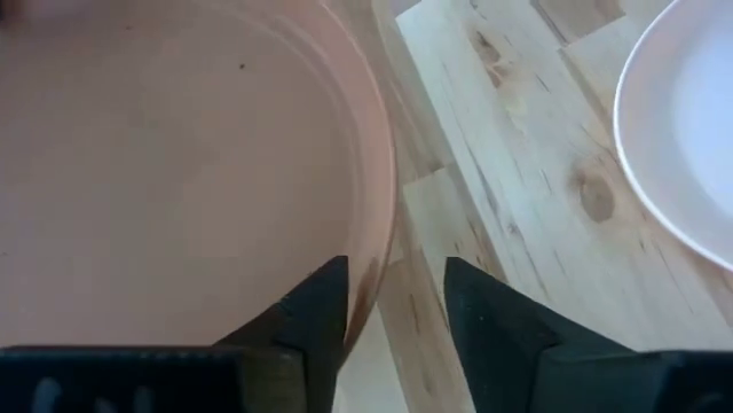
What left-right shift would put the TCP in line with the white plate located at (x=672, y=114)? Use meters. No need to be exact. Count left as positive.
-0.16
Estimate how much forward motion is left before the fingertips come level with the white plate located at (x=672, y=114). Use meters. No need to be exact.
0.12
